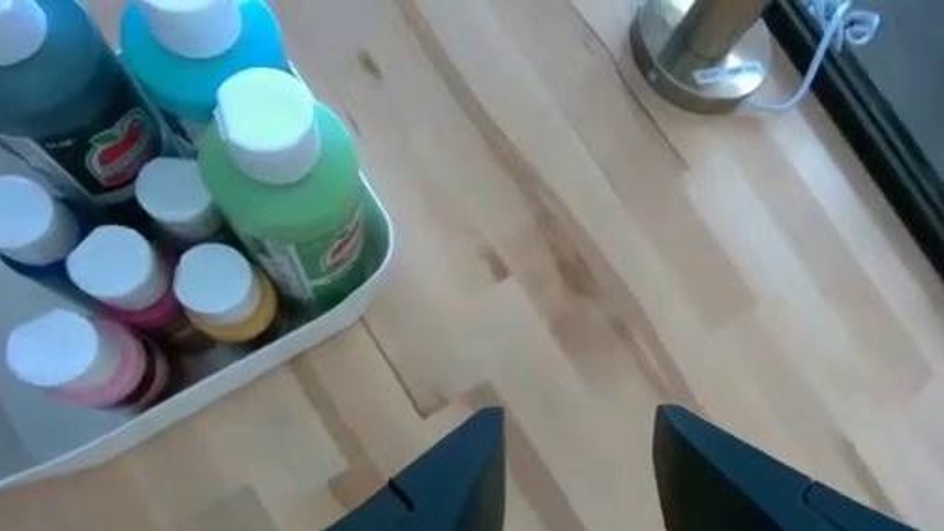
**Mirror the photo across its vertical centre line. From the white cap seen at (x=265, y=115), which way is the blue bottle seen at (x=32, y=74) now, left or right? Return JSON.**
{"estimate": "right"}

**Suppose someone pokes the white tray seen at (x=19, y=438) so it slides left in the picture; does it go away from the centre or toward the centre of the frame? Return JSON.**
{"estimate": "away from the centre"}

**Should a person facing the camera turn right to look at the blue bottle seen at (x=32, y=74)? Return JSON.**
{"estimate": "yes"}

